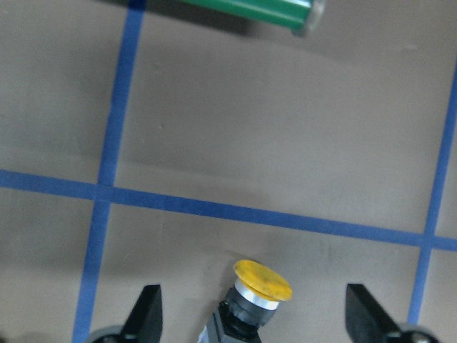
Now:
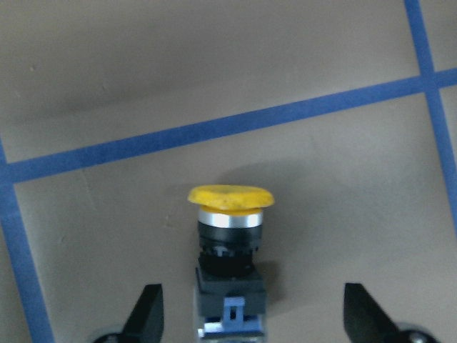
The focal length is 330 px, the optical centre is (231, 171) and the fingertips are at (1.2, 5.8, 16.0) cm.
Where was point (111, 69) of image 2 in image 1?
[213, 147]
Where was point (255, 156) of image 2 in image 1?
[286, 248]
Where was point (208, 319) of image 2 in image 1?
out of view
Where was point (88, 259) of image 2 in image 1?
[139, 276]
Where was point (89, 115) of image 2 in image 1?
[184, 174]
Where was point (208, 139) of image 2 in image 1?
[259, 223]
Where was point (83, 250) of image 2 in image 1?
[139, 268]
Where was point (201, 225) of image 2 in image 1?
[236, 292]
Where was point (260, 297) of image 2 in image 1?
out of view
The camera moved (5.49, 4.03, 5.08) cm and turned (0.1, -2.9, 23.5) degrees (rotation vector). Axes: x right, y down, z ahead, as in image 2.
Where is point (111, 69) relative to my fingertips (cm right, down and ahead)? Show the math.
Match in image 1: (213, 147)
Lens distortion: small
Corrected for the turn = (213, 147) rotated by (-0.1, 2.9, -23.5) degrees = (221, 153)
Disparity in x = 221 - 111 = 110 px
Pixels from centre = 221 - 231 = -10 px
Depth = (focal length * move right - pixels from centre * move ahead) / disparity = (330 * 5.49 - (-10) * 5.08) / 110 = (1811.7 - (-50.8)) / 110 = 1862.5 / 110 = 16.9 cm
Right of the camera = (x - centre x) * depth / focal length = (111 - 231) * 16.9 / 330 = -6.1 cm
Down from the camera = (y - centre y) * depth / focal length = (69 - 171) * 16.9 / 330 = -5.2 cm
From the fingertips = (right, down, depth) - fingertips = (-6.1, -5.2, 16.9) - (1.2, 5.8, 16.0) = (-7.3, -11.0, 0.9) cm
Between the fingers? no
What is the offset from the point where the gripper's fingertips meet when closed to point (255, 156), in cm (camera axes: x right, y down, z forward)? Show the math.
Match in image 1: (286, 248)
Lens distortion: small
Corrected for the turn = (286, 248) rotated by (-0.1, 2.9, -23.5) degrees = (330, 217)
Disparity in x = 330 - 255 = 75 px
Pixels from centre = 330 - 231 = 99 px
Depth = (focal length * move right - pixels from centre * move ahead) / disparity = (330 * 5.49 - 99 * 5.08) / 75 = (1811.7 - 502.92) / 75 = 1308.78 / 75 = 17.5 cm
Right of the camera = (x - centre x) * depth / focal length = (255 - 231) * 17.5 / 330 = 1.3 cm
Down from the camera = (y - centre y) * depth / focal length = (156 - 171) * 17.5 / 330 = -0.8 cm
From the fingertips = (right, down, depth) - fingertips = (1.3, -0.8, 17.5) - (1.2, 5.8, 16.0) = (0.1, -6.6, 1.5) cm
Between the fingers? no
